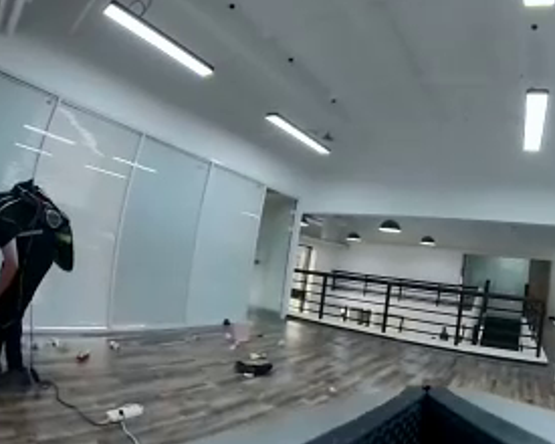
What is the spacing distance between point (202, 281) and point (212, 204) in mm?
1109

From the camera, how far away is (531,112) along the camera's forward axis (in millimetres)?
2074

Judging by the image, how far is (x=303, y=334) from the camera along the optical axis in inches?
185.32

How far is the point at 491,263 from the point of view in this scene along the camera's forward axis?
14.543 feet

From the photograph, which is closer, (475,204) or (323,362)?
(323,362)

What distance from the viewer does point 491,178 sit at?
390.7 cm

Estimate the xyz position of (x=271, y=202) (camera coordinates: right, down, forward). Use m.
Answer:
(-0.125, -0.377, 6.358)

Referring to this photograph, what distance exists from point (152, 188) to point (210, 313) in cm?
195.0

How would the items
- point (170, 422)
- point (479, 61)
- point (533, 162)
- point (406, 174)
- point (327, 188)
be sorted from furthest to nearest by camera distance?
1. point (327, 188)
2. point (406, 174)
3. point (533, 162)
4. point (479, 61)
5. point (170, 422)

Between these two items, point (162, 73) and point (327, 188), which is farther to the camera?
point (327, 188)

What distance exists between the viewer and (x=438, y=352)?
3733 mm

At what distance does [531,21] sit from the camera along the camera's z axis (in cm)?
188.3

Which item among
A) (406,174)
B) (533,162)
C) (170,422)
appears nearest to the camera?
(170,422)

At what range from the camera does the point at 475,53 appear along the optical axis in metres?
2.627

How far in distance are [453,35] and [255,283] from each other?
17.412 feet

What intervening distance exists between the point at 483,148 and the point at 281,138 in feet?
11.590

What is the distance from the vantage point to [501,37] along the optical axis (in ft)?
7.387

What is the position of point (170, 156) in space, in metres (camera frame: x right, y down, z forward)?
(-1.430, -0.846, 4.322)

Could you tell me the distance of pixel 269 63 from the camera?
155.67 inches

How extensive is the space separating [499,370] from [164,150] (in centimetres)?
513.8

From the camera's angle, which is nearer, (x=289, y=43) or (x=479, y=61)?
(x=479, y=61)

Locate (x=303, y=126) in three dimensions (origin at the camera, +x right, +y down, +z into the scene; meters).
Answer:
(0.397, -1.710, 5.545)

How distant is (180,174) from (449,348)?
4.606m
